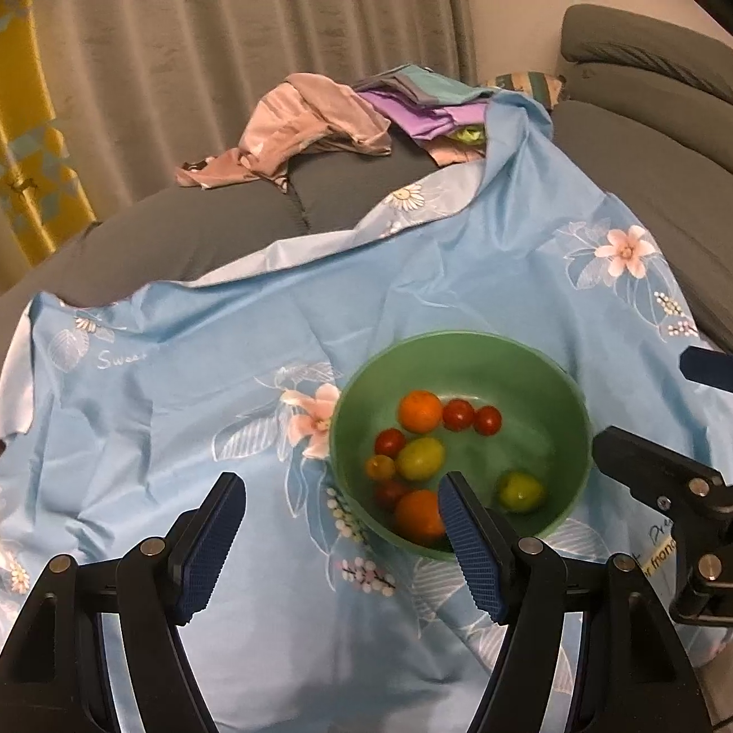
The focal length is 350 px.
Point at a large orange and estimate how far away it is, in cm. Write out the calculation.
Location: (419, 410)
Endpoints: (397, 412), (442, 412)
Span in the image = 442 - 397 = 45 px
Real span ≈ 4.2 cm
Distance = focal length · real span / span in the image = 350 · 4.2 / 45 = 32.7 cm
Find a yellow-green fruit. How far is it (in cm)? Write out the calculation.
Location: (423, 456)
Endpoints: (403, 477), (439, 441)
Span in the image = √((439 - 403)² + (477 - 441)²) = 51 px
Real span ≈ 4.4 cm
Distance = focal length · real span / span in the image = 350 · 4.4 / 51 = 30.2 cm
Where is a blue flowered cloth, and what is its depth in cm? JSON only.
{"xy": [125, 405], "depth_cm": 40.2}
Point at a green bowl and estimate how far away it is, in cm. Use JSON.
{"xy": [544, 436], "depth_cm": 28.5}
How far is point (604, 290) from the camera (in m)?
0.432
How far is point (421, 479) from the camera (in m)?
0.287
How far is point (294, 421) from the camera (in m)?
0.330
